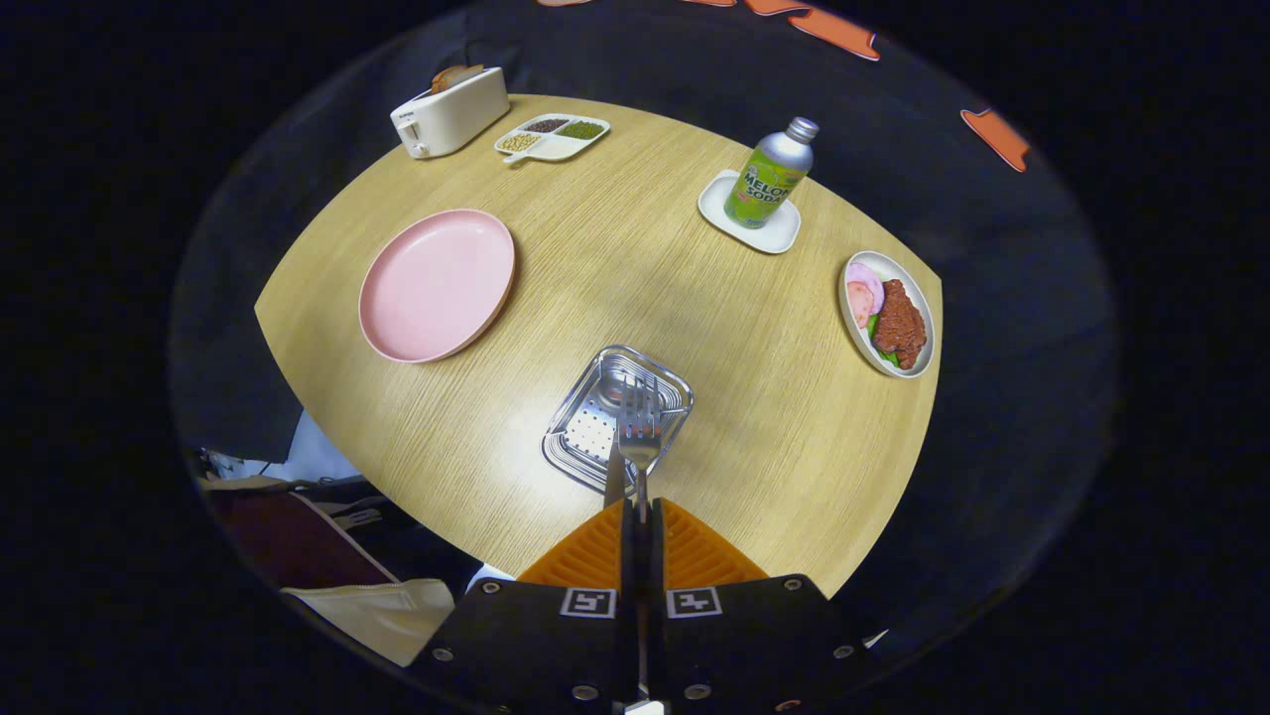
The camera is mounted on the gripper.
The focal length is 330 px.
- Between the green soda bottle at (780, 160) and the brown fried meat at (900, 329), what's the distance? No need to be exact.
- 29cm
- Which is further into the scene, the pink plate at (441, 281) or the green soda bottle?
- The pink plate
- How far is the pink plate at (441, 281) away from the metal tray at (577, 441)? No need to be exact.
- 25cm
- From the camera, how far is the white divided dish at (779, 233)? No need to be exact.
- 36cm
